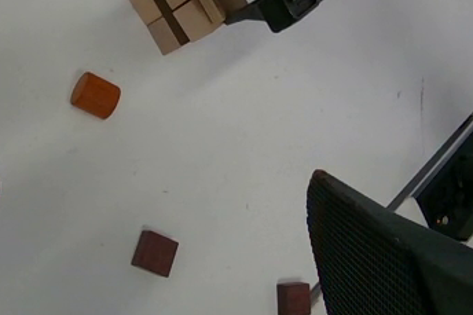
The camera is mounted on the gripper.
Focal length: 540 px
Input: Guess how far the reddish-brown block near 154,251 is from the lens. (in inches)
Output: 17.2 inches.
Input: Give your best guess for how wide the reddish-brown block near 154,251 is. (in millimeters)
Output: It measures about 33 millimeters.
